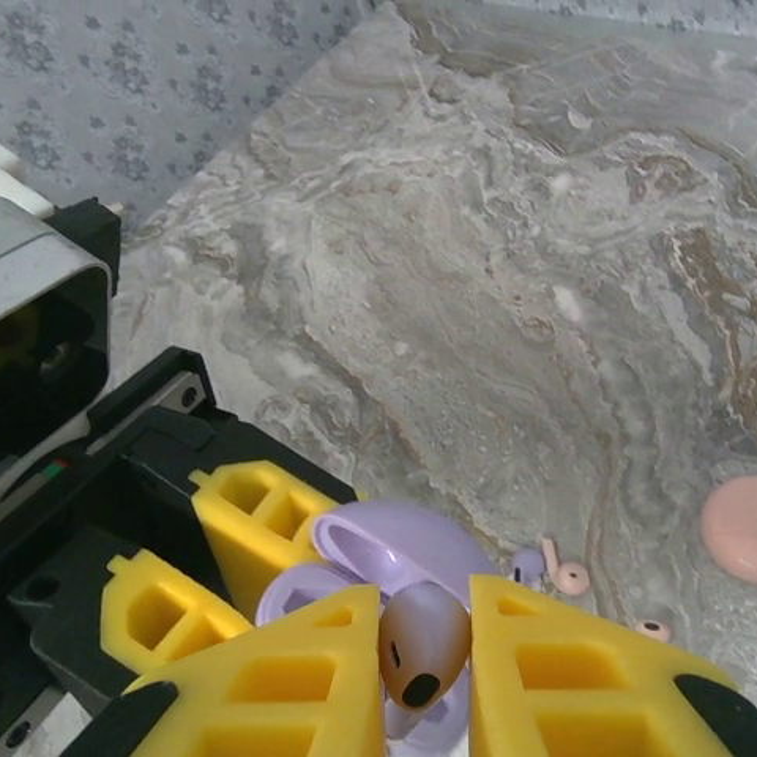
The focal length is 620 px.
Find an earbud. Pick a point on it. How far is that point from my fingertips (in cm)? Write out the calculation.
Where the fingertips would meet: at (423, 612), depth ≈ 9.3 cm
Earbud: at (423, 622), depth ≈ 8.1 cm
Ahead = object depth − fingertip depth = 8.1 − 9.3 = -1.2 cm
Right of the fingertips ≈ 0.0 cm
Down from the fingertips ≈ -0.3 cm
Distance = √(ahead² + right² + down²) = √((-1.2)² + 0.0² + (-0.3)²) = 1.2 cm
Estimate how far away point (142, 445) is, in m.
0.146
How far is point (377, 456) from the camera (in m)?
0.384
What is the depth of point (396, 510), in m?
0.129
